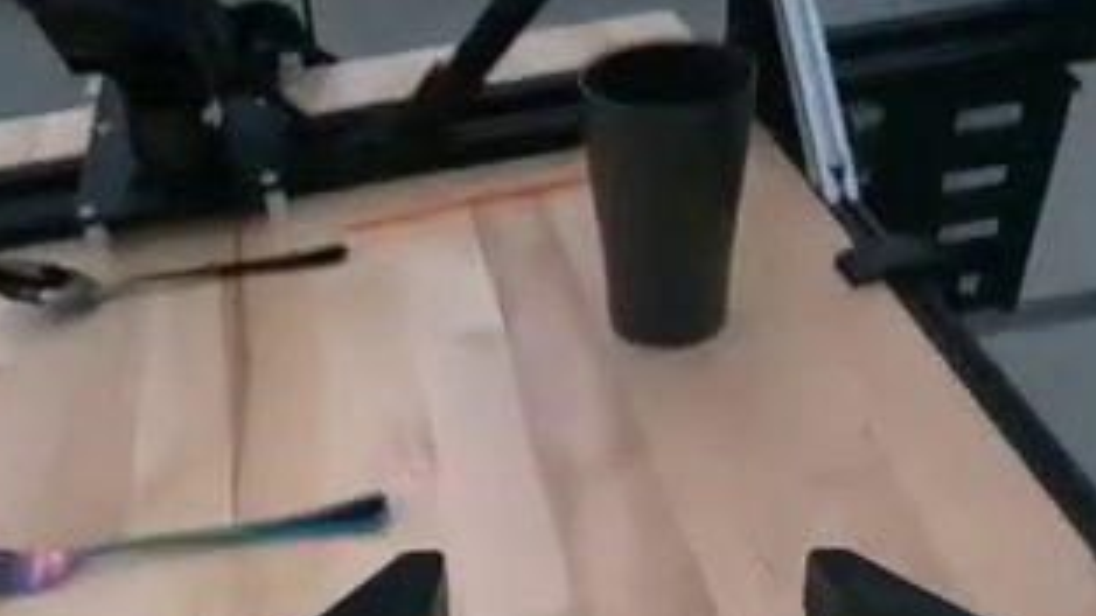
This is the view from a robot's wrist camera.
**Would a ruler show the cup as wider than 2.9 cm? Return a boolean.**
True

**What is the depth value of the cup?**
About 49.1 cm.

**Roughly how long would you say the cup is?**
About 13.9 cm.

